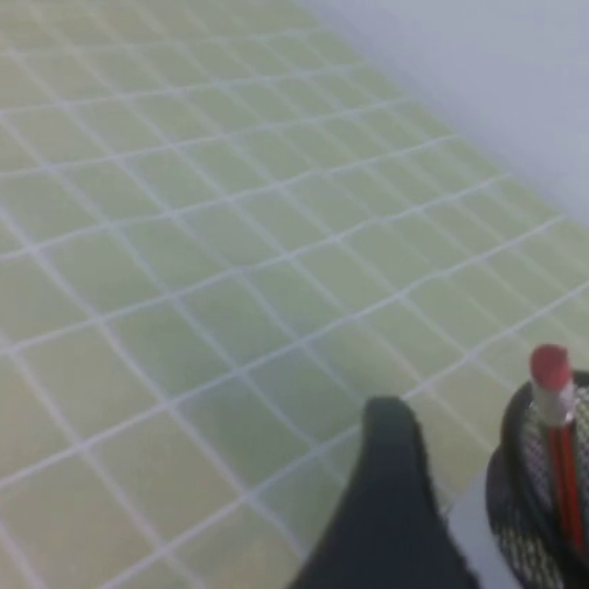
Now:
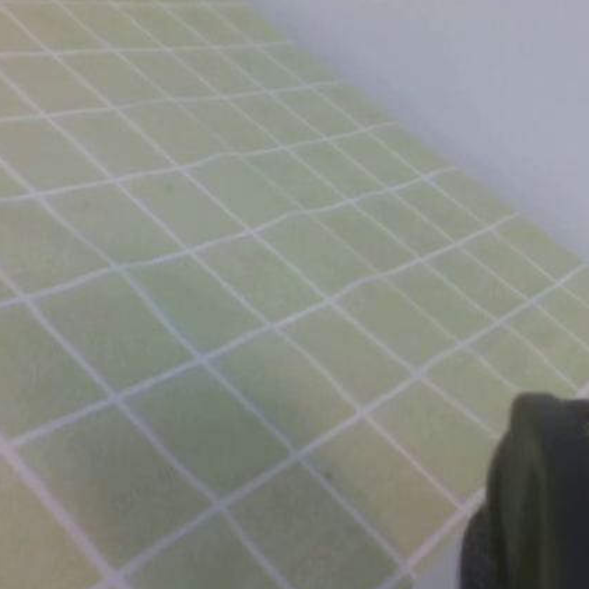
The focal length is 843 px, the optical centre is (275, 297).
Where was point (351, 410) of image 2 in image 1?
[416, 382]
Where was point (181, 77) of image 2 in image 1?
[273, 103]
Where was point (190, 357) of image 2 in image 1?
[292, 340]
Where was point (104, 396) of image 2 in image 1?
[231, 369]
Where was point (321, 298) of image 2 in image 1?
[391, 293]
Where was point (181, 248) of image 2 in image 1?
[280, 253]
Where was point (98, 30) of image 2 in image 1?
[205, 64]
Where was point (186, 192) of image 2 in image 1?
[282, 206]
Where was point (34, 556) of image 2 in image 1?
[194, 477]
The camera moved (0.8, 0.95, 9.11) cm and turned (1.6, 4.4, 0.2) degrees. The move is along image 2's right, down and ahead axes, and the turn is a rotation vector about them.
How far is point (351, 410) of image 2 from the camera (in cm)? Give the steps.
Match in image 1: (416, 382)
Lens distortion: small
With the camera's turn undone = (416, 382) rotated by (-1.6, -4.4, -0.2) degrees = (351, 405)
Parallax in y = 405 - 410 = -5 px, too small to triangulate
Depth by eye ≈ 31.1 cm
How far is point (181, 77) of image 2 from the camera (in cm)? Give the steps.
Match in image 1: (273, 103)
Lens distortion: small
With the camera's turn undone = (273, 103) rotated by (-1.6, -4.4, -0.2) degrees = (208, 127)
Parallax in y = 127 - 77 = 50 px
Pixels from centre = 127 - 297 = -170 px
Depth = (focal length * move down - pixels from centre * move ahead) / parallax = (843 * 0.95 - (-170) * 9.11) / 50 = (800.85 - (-1548.7)) / 50 = 2349.55 / 50 = 47.0 cm
